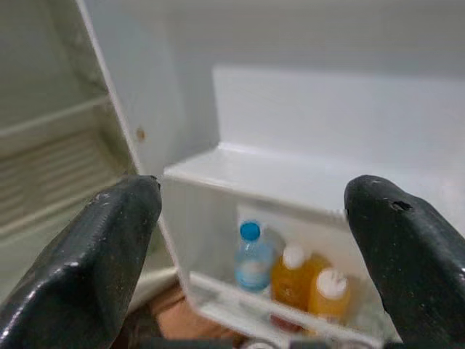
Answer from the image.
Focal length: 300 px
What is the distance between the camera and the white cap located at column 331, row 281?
39 cm

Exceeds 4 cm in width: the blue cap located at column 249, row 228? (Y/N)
N

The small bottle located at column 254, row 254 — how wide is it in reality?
5 cm

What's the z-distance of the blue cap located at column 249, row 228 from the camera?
42 cm

